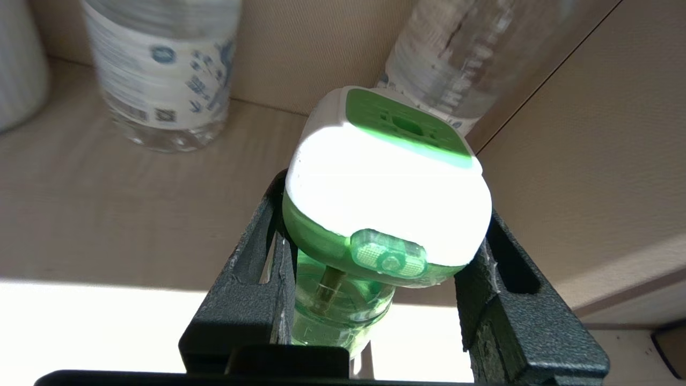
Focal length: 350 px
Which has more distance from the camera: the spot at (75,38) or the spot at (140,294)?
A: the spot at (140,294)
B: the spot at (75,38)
B
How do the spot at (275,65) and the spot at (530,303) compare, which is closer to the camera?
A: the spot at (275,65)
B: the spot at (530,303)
B
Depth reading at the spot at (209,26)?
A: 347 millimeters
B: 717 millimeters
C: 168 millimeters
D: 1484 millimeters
C
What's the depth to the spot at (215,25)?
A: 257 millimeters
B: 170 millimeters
B
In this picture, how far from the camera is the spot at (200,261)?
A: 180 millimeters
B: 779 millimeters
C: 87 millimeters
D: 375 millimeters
A
